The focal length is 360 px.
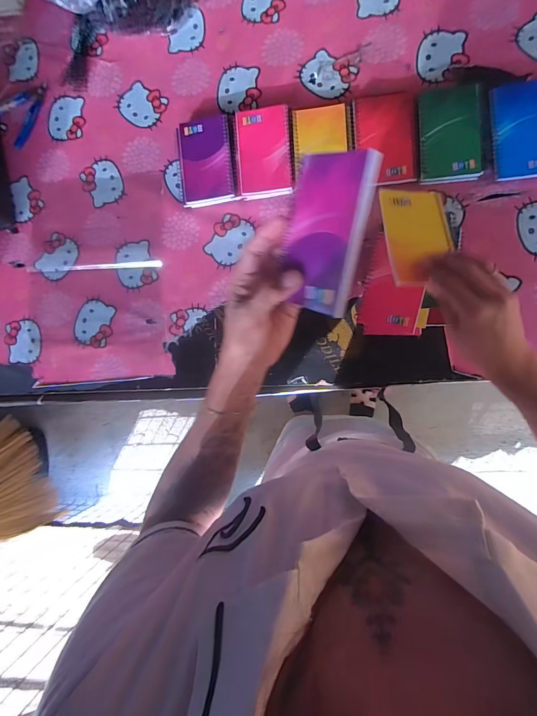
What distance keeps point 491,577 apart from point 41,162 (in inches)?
33.97

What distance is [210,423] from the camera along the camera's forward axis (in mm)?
400

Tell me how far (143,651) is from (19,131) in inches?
33.44

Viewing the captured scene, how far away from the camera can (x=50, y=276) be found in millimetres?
671

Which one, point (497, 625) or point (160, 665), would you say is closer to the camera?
point (497, 625)

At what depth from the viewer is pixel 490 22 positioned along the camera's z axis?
49.7cm

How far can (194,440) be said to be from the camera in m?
0.414

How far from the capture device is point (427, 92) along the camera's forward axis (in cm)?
51.1

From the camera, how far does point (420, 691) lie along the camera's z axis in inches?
6.44

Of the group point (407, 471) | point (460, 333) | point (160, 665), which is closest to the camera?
point (160, 665)

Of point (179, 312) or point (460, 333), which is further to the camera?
point (179, 312)

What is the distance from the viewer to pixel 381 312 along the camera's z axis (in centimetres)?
49.3

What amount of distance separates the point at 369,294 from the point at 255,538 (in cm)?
35.8

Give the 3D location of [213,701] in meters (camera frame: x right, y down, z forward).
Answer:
(-0.024, 0.163, 0.179)

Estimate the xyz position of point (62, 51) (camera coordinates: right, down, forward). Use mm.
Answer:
(-373, -564, 674)

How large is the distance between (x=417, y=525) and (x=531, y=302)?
433 millimetres

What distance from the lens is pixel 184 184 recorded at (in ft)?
1.941

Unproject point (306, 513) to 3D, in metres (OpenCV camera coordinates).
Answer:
(0.030, 0.114, 0.268)

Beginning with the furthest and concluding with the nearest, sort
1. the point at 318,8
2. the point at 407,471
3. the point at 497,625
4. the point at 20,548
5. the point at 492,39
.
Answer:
the point at 20,548
the point at 318,8
the point at 492,39
the point at 407,471
the point at 497,625

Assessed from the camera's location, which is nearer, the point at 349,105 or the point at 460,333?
the point at 460,333

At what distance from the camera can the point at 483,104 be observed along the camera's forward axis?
0.488m

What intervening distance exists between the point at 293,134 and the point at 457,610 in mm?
605

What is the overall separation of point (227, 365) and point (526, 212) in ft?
1.587
